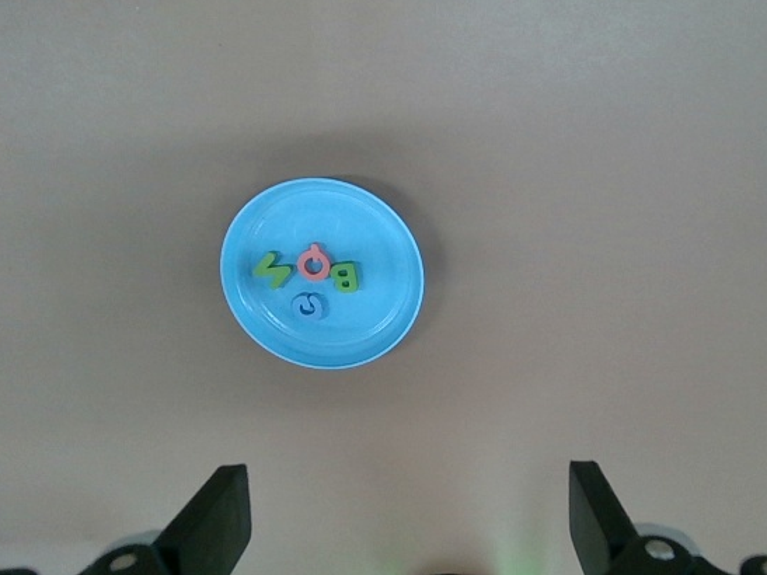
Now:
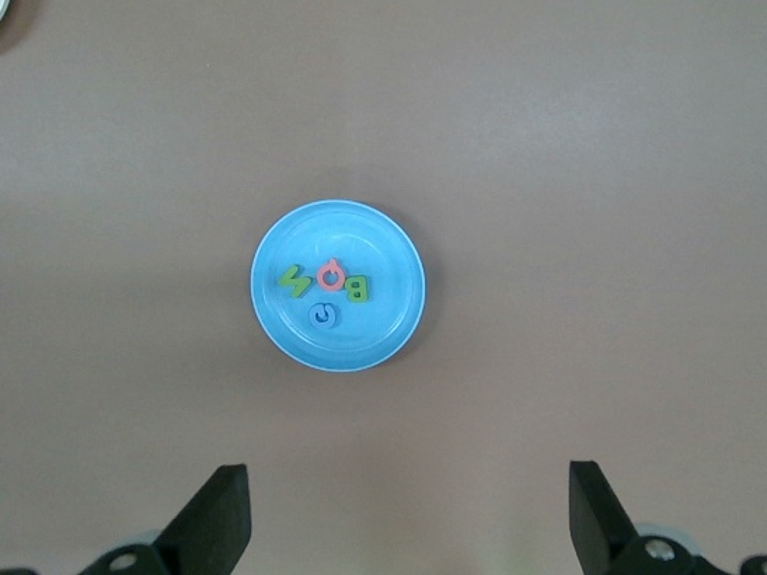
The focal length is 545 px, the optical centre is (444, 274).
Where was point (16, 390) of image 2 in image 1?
out of view
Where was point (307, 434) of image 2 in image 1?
[301, 427]
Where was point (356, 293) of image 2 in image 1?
[345, 282]
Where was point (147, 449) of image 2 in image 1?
[131, 446]
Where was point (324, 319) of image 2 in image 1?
[310, 310]
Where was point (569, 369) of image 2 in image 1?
[588, 355]
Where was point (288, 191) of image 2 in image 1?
[255, 166]
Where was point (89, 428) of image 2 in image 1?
[64, 428]
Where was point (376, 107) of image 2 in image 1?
[354, 58]
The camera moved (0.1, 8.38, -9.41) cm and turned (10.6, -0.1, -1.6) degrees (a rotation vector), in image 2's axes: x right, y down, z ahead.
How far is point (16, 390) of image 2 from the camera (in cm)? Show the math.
In image 1: out of view, so can't triangulate
Depth ≈ 66.7 cm
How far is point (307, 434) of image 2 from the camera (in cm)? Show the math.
In image 1: (301, 427)
Lens distortion: small
With the camera's turn undone = (301, 427) rotated by (-10.6, 0.1, 1.6) degrees = (286, 539)
Disparity in y = 539 − 434 = 105 px
Pixels from centre = 539 − 274 = 265 px
Depth = (focal length × move down − pixels from centre × move ahead) / disparity = (545 × 8.38 − 265 × (-9.41)) / 105 = (4567.1 − (-2493.65)) / 105 = 7060.75 / 105 = 67.2 cm
